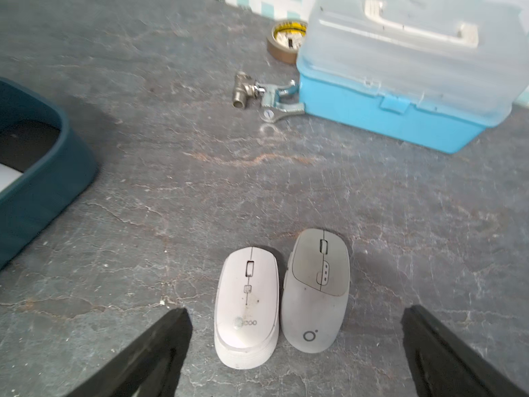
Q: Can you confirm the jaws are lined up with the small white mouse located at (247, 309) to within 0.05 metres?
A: nope
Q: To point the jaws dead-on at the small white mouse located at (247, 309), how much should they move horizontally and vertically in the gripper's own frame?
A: left: 4.5 centimetres, then down: 8.7 centimetres
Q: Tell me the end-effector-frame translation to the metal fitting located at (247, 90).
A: left: 7.8 centimetres, then up: 6.7 centimetres, then forward: 31.5 centimetres
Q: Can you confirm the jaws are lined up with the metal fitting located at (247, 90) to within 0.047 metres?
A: nope
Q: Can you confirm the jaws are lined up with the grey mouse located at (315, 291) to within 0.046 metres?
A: nope
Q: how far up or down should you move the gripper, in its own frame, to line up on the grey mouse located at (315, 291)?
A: down: 7.7 centimetres
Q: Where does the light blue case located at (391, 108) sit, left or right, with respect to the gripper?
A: right
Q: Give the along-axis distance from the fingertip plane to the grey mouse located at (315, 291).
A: about 8.7 centimetres
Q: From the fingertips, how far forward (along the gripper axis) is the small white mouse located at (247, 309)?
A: about 7.7 centimetres
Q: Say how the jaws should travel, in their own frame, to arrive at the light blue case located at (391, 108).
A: right: 12.5 centimetres, then up: 4.9 centimetres, then forward: 26.0 centimetres
